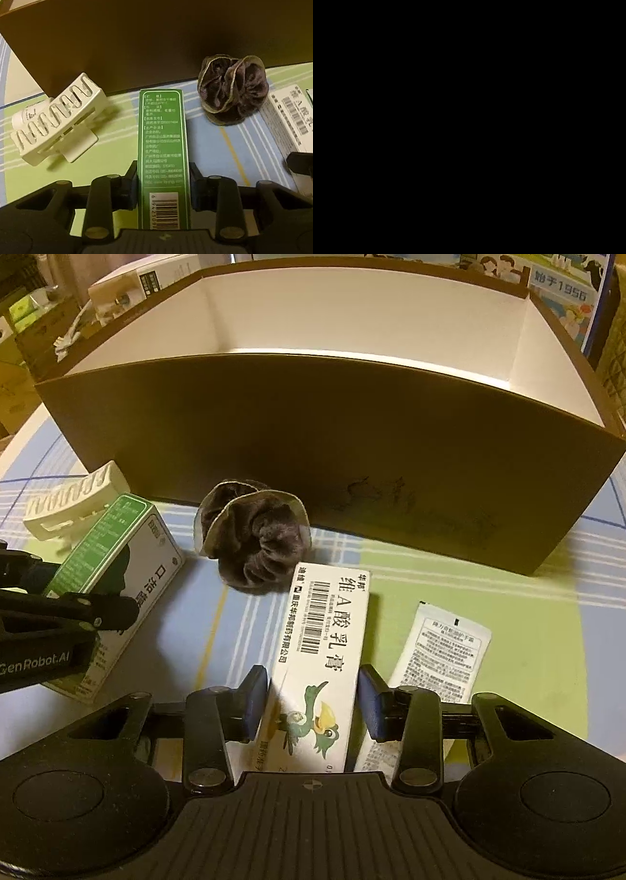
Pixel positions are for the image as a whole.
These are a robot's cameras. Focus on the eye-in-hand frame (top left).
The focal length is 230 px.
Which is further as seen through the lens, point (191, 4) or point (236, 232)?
point (191, 4)

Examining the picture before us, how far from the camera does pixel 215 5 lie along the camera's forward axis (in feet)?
0.459

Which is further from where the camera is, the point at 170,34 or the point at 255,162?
the point at 255,162

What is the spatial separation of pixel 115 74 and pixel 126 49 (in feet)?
0.106

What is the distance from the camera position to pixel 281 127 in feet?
0.590

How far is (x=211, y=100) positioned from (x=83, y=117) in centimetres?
10.8

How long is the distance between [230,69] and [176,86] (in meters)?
0.066

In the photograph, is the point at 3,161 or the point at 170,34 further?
the point at 3,161

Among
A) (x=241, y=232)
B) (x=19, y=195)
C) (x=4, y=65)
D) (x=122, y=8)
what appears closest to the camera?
(x=241, y=232)

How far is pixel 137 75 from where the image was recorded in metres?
0.202

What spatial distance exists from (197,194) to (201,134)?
9.9cm

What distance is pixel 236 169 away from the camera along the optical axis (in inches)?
7.43

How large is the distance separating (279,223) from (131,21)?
0.143m

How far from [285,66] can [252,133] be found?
9.8 cm

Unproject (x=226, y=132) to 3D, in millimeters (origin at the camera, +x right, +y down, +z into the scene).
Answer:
(63, 5, 203)

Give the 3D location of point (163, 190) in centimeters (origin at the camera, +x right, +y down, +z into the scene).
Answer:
(0.4, 3.6, 12.7)

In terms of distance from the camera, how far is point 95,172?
7.66 inches

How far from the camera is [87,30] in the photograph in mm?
143

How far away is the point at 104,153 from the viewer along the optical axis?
201 millimetres

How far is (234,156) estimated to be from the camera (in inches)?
7.63

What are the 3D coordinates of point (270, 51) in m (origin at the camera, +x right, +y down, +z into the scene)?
(0.113, -0.074, 0.200)

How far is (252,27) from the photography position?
0.166 meters

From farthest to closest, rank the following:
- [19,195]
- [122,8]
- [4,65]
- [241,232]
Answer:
[4,65] > [19,195] > [122,8] > [241,232]
